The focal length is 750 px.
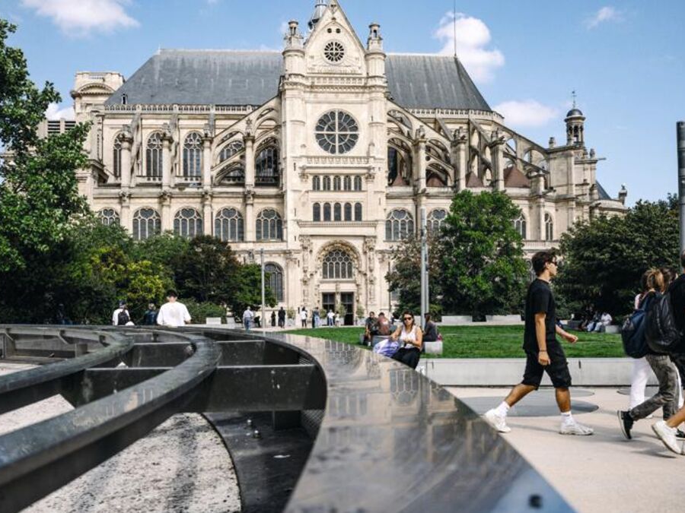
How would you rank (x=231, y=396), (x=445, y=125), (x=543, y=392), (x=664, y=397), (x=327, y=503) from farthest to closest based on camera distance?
1. (x=445, y=125)
2. (x=543, y=392)
3. (x=664, y=397)
4. (x=231, y=396)
5. (x=327, y=503)

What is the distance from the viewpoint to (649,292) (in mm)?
7499

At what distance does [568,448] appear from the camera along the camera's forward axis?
630cm

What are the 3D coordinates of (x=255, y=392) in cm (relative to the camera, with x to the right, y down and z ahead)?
(-36, 57, 311)

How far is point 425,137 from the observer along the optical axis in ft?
186

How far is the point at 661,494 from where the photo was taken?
4.69 meters

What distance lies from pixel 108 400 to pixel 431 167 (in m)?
58.6

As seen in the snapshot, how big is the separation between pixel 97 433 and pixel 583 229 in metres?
33.6

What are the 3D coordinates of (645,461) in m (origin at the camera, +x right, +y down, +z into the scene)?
(2.32, 1.57, 5.79)

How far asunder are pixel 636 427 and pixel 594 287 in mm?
23912

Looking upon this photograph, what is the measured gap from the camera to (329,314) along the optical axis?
4690 centimetres

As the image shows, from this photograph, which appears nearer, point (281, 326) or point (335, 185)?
point (281, 326)

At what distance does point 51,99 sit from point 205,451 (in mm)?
23808

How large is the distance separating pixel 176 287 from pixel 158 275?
4.48 m

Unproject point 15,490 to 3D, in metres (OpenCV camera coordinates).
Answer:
(-0.58, 0.42, 1.32)

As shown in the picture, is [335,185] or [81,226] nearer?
[81,226]

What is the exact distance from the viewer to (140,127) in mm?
62231

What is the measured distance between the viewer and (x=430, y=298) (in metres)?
41.9

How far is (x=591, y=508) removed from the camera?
4312 mm

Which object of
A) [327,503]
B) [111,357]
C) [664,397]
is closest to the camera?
[327,503]

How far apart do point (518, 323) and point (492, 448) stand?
126ft

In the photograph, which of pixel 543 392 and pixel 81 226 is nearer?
pixel 543 392

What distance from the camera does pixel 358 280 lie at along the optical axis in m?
53.6
